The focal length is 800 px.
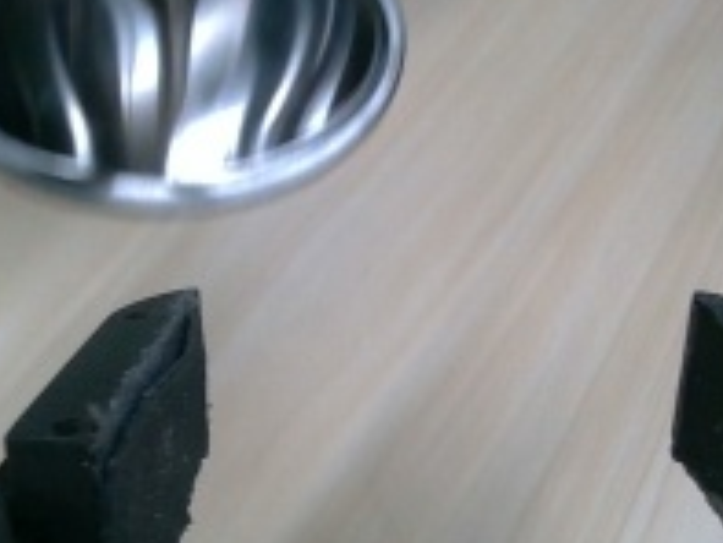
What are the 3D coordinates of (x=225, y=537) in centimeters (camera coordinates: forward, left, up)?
(17.2, 3.0, -5.8)

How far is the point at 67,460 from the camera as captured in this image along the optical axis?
67 mm

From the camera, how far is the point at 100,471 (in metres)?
0.068

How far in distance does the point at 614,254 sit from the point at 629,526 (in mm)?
77

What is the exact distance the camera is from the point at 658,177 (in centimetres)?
24.2

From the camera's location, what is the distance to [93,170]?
0.710ft

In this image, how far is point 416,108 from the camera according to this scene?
0.247 meters

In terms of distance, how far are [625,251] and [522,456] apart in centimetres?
7.2

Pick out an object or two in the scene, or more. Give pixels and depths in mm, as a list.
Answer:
- desk (552, 225): 228 mm

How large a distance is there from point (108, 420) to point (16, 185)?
0.164m

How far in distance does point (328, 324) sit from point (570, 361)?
6.3 centimetres

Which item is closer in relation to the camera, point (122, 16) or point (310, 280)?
point (310, 280)

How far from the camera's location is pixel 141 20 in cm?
24.1

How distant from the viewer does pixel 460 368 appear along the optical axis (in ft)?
0.656

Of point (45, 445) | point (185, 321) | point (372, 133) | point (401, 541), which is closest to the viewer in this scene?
point (45, 445)

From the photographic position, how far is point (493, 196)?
0.759ft

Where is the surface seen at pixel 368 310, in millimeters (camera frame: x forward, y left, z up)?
(206, -2, -10)

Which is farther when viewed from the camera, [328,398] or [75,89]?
[75,89]
